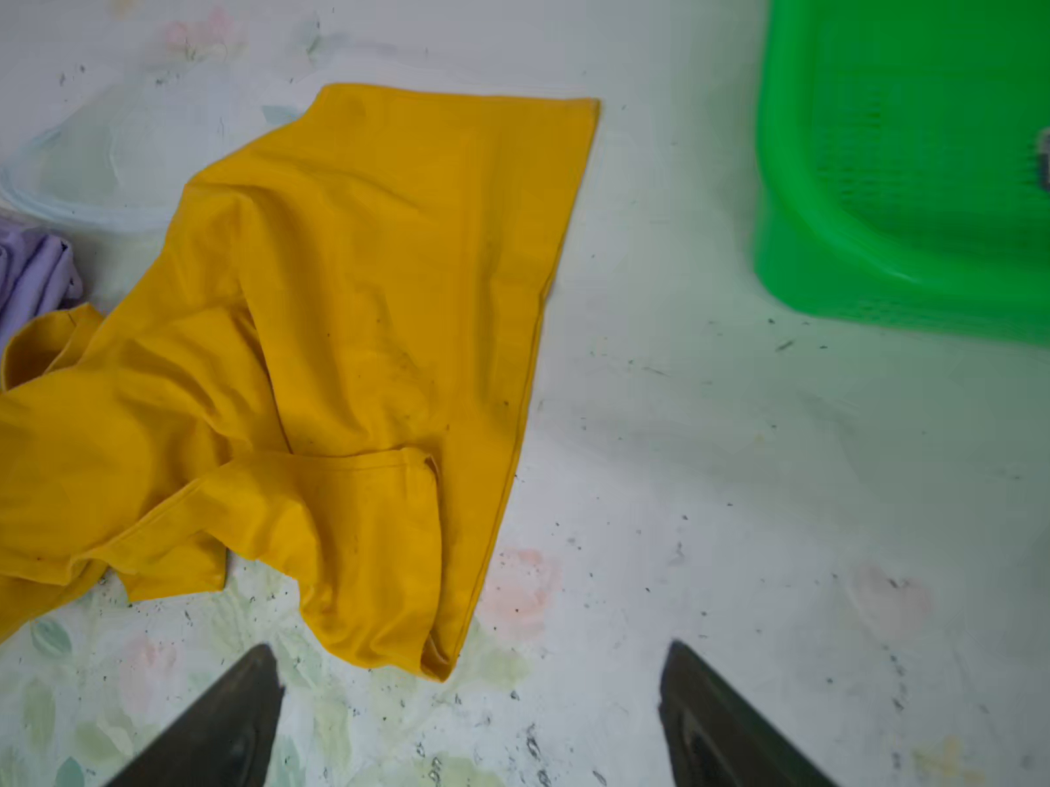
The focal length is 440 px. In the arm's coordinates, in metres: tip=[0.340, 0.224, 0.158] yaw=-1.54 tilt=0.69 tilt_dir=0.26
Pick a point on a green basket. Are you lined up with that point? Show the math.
Green basket: pixel (916, 227)
Going straight down, the gripper lands at: (515, 575)
Gap right in the image: about 0.214 m
Gap up in the image: about 0.167 m
Image right, in the arm's axes = (cos(yaw), sin(yaw)) = (cos(-1.54), sin(-1.54)) = (0.031, -1.000)
Image up, in the arm's axes = (-sin(yaw), cos(yaw)) = (1.000, 0.031)
Move = gap right * image right + gap up * image up = 0.214 * (0.031, -1.000) + 0.167 * (1.000, 0.031) = (0.174, -0.209) m
Goal = tip + move = (0.340, 0.224) + (0.174, -0.209) = (0.514, 0.015) m
Length of the move = sqrt(0.174^2 + (-0.209)^2) = 0.272 m
Lined up (within 0.02 m)? 0.272 >= 0.02, so no
